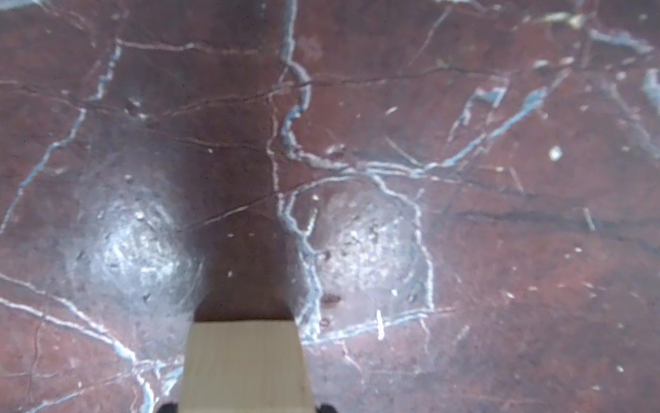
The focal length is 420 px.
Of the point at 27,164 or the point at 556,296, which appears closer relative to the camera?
the point at 27,164

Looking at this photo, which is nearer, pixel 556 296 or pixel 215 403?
pixel 215 403

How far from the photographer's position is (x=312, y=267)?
11.3 cm

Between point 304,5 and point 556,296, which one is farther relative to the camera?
point 556,296

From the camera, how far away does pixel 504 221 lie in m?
0.117

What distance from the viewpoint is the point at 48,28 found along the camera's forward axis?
0.258 ft

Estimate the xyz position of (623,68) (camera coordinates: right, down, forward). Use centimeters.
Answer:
(6.3, -2.9, 10.6)

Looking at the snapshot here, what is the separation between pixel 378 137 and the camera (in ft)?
0.335

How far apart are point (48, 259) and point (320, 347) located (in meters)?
0.078

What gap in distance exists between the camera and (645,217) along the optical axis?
0.123 meters

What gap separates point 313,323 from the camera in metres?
0.120

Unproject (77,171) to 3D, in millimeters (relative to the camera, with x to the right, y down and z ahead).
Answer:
(-61, -8, 91)

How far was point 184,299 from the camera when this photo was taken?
0.110 m

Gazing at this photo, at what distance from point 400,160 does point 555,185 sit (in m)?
0.039

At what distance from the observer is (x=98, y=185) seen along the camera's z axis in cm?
9.4

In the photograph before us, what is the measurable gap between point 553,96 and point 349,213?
51 mm

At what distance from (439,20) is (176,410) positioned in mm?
96

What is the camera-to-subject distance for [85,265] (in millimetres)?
101

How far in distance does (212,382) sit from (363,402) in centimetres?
5.8

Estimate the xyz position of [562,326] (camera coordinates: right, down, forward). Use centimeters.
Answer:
(6.2, 3.0, 13.3)

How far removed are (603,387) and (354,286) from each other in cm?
8.3
